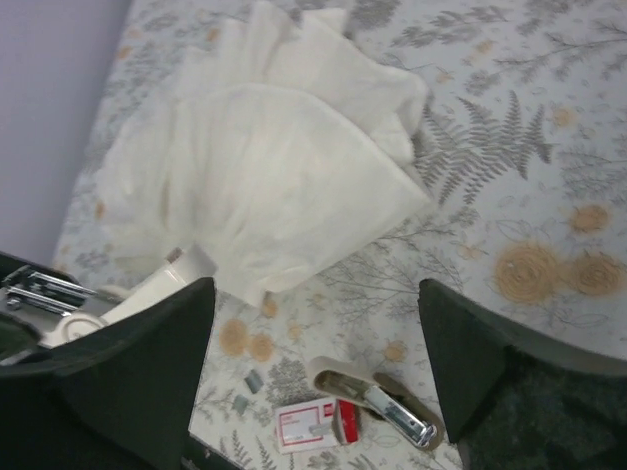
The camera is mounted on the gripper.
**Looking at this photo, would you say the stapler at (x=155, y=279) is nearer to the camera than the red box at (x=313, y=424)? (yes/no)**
yes

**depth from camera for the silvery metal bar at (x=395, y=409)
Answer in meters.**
~0.291m

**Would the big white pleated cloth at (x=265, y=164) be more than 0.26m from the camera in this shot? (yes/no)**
yes

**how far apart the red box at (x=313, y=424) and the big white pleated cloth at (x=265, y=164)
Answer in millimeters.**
~247mm

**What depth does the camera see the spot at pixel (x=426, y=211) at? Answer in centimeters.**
~33.2cm

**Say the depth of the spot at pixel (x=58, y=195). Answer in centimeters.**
~73.0cm

